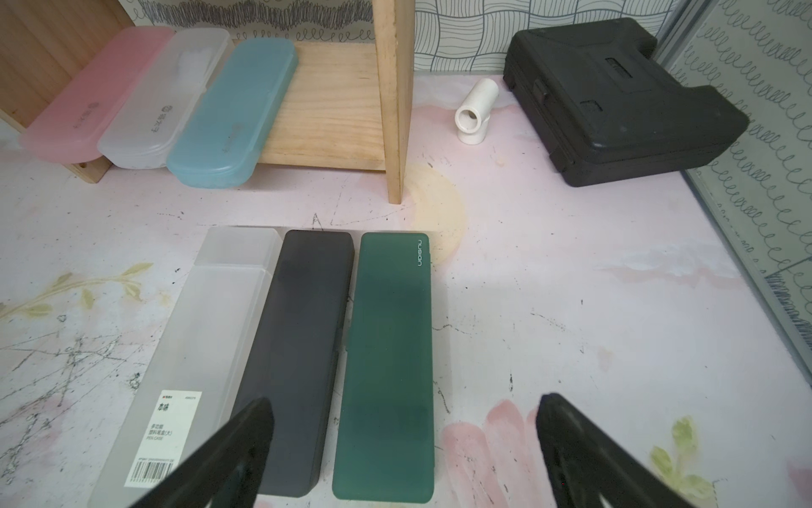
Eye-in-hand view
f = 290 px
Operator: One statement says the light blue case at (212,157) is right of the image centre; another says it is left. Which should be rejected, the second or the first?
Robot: the first
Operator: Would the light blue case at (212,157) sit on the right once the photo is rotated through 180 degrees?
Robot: yes
